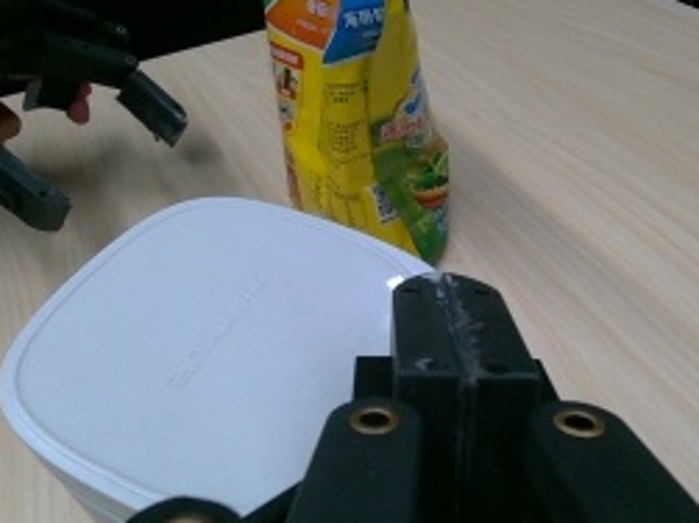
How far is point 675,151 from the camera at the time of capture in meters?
0.35

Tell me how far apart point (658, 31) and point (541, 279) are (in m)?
0.31

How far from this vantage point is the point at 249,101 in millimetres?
442

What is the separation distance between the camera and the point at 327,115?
256 mm

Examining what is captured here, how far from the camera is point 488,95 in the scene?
41.9 cm

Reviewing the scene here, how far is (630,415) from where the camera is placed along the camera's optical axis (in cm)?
22.8

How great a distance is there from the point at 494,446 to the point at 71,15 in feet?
1.10

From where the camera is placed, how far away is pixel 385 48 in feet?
0.77

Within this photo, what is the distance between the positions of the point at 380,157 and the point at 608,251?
4.99 inches

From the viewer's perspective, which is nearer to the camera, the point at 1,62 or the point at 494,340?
the point at 494,340

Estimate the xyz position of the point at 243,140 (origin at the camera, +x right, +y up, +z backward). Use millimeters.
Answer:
(-68, 79, -402)

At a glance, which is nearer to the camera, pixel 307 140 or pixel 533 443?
pixel 533 443

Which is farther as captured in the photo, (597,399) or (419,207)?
(419,207)

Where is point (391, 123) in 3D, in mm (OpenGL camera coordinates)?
(18, 58, -257)

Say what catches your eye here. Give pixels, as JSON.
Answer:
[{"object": "white lid", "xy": [196, 349]}]

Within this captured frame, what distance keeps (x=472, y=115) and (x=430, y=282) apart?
306 millimetres

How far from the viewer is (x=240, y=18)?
1.953 ft

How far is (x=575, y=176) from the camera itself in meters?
0.34
